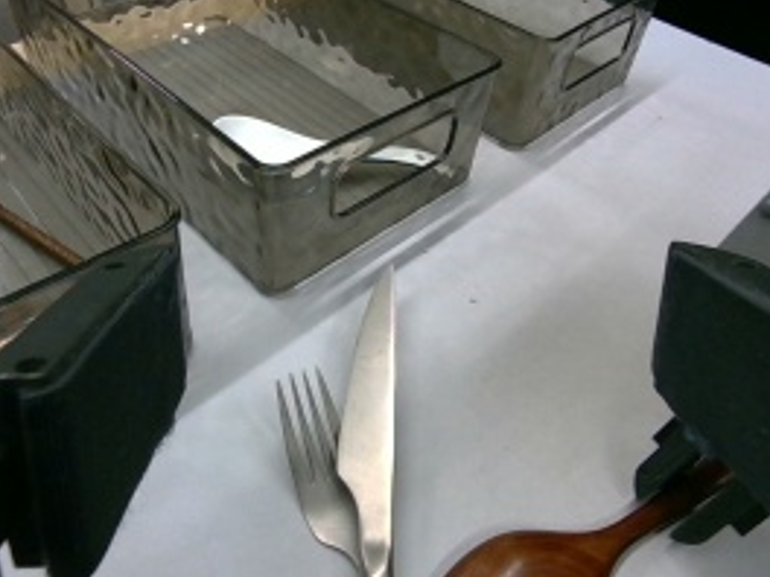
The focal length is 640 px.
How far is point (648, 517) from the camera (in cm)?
23.0
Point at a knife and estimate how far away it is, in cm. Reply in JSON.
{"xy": [368, 424], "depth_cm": 23.6}
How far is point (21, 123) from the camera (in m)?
0.330
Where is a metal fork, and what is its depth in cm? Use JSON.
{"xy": [325, 499], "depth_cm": 22.5}
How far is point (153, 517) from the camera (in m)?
0.218
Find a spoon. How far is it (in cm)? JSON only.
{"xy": [269, 141], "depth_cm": 34.8}
